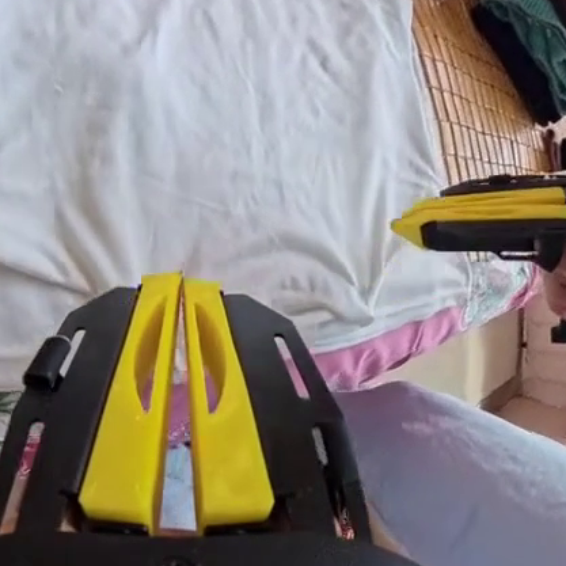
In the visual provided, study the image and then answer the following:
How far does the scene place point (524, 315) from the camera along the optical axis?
1821mm

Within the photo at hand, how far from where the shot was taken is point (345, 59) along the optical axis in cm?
33.4

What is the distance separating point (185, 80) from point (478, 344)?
166.7 centimetres

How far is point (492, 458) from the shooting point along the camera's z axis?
0.36 metres

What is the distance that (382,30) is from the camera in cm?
35.9

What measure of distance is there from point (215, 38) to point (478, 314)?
1.518 feet

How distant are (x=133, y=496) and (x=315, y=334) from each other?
25.8 cm

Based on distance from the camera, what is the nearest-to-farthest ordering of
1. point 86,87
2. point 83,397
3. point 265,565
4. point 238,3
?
point 265,565 < point 83,397 < point 86,87 < point 238,3

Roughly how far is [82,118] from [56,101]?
21 mm

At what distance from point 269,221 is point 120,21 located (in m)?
0.18

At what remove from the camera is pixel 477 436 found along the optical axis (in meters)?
0.39

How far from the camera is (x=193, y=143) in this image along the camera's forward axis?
0.25m

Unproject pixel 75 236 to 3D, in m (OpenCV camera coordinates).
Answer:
(-0.123, -0.028, 0.204)

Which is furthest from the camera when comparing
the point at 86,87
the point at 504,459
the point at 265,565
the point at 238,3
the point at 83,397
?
the point at 504,459

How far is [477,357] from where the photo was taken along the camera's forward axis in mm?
1574

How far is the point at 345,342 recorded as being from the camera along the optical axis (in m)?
0.33

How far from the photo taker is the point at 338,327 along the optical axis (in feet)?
1.05

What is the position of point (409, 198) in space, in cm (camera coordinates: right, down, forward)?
(12.6, -8.0, 36.8)

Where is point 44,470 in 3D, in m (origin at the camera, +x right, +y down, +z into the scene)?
(-0.042, 0.035, 0.056)

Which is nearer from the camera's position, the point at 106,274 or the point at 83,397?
the point at 83,397

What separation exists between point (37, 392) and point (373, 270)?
30.2 centimetres

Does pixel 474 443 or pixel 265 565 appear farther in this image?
pixel 474 443

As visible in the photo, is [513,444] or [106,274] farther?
[513,444]
